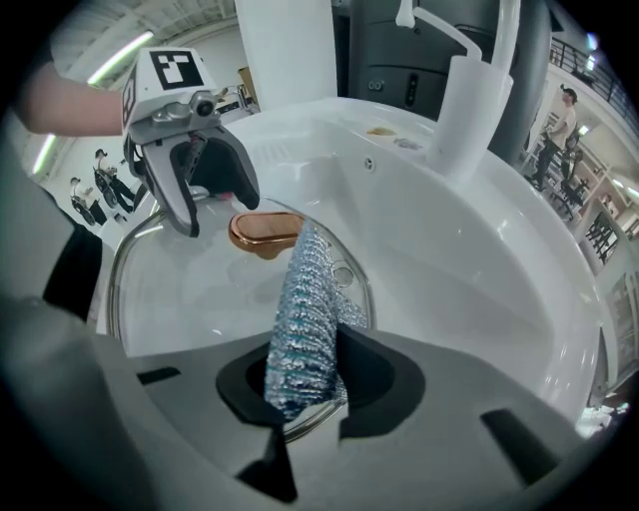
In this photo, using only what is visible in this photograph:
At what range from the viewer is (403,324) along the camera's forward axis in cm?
18.7

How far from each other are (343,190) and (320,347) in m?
0.278

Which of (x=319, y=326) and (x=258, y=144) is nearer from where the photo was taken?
(x=319, y=326)

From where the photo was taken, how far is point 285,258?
0.872ft

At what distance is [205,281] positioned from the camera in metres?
0.229

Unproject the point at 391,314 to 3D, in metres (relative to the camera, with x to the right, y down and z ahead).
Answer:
(0.103, 0.095, 0.202)

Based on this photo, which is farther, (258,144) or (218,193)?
(258,144)

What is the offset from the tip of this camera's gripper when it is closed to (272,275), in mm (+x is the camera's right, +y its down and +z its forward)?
(-82, -9, 148)

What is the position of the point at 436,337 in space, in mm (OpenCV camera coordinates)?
(144, 110, 147)

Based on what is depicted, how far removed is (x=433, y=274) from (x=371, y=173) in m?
0.163

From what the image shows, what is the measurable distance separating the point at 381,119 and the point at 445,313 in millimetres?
324

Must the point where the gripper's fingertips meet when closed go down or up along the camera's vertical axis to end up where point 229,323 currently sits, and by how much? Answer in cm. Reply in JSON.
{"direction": "down", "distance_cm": 6.6}

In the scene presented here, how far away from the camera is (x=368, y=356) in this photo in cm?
6.6

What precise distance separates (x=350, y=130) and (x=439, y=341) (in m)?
0.335

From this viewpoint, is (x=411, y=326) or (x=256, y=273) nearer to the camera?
(x=411, y=326)

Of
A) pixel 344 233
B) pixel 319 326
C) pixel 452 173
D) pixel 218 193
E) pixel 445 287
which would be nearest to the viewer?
pixel 319 326

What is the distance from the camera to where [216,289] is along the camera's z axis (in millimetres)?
228

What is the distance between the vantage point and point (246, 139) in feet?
1.019

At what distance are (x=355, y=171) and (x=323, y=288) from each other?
223 mm

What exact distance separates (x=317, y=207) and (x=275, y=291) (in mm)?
190

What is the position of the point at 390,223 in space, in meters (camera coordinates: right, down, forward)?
(0.097, -0.040, 0.200)

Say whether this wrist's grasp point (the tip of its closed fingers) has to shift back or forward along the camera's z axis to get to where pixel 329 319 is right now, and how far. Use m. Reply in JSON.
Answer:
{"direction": "back", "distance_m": 0.032}

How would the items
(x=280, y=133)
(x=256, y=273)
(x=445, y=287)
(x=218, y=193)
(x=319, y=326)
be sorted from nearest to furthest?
(x=319, y=326) < (x=445, y=287) < (x=218, y=193) < (x=256, y=273) < (x=280, y=133)

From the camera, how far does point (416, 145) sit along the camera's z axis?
0.521ft

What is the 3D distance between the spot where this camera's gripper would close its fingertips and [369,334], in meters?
0.043

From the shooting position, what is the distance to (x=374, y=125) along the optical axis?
20.6cm

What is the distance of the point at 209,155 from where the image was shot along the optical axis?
136 mm
